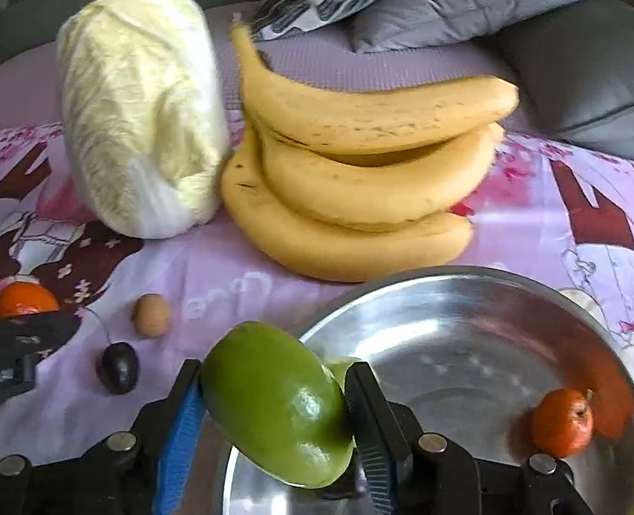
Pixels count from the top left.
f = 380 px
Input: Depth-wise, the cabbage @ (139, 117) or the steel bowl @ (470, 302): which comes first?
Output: cabbage
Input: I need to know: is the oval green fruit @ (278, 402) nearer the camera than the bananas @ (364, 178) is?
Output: Yes.
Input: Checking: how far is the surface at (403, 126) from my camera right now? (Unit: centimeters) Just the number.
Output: 20.7
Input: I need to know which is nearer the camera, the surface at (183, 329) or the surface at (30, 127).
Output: surface at (183, 329)
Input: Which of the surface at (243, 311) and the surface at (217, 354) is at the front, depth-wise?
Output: surface at (217, 354)
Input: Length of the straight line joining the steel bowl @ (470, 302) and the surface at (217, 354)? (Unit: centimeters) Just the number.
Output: 15.8
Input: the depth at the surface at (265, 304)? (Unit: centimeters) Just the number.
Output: 23.3
